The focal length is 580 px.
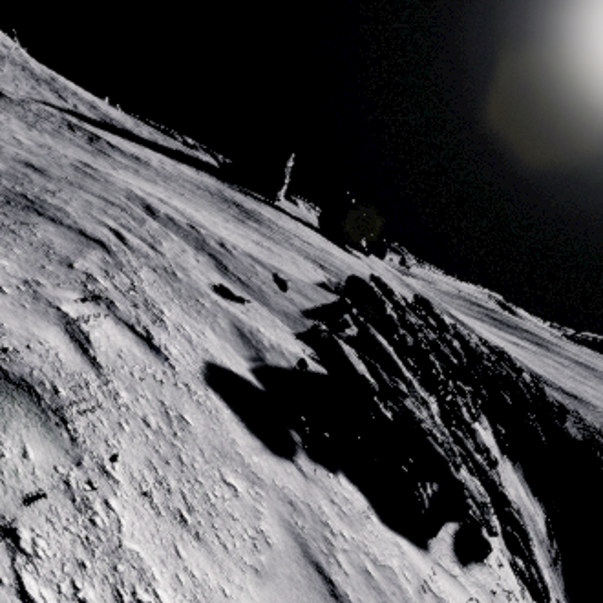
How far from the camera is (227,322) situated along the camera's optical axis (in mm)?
8248

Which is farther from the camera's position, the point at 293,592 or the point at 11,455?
the point at 293,592

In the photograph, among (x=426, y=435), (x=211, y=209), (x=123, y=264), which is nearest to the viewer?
(x=123, y=264)

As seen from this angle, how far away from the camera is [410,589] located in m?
5.43

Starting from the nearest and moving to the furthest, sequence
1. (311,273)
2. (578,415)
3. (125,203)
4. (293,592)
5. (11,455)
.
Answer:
(11,455), (293,592), (125,203), (311,273), (578,415)

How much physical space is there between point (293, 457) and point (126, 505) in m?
2.81

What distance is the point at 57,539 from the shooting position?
238cm

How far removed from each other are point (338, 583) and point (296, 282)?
1076 centimetres

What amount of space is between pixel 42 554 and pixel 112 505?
2.25ft

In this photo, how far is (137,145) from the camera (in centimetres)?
4152

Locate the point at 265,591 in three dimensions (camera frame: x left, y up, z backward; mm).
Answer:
(234, -1803, -3736)

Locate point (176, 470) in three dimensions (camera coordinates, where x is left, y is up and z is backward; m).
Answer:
(0.85, -1.12, -3.93)

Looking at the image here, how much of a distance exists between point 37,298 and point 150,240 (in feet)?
17.8

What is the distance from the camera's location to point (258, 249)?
17.2 m

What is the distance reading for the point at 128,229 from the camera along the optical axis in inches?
354

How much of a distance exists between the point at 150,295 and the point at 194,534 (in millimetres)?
3642

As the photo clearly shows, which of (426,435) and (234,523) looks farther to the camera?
(426,435)

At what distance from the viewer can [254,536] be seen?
4.10m

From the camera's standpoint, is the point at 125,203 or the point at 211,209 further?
the point at 211,209

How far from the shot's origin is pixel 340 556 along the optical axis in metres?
4.86

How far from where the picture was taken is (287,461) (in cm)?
547

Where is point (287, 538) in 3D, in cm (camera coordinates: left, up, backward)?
(11, -175, -442)

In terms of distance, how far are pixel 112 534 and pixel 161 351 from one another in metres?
2.61
